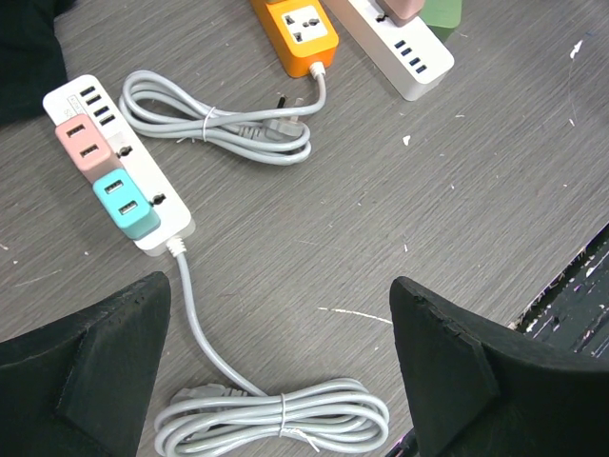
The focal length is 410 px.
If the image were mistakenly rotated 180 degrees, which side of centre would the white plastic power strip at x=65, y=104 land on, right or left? right
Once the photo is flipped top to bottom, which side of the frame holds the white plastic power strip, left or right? left
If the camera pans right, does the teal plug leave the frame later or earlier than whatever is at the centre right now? earlier
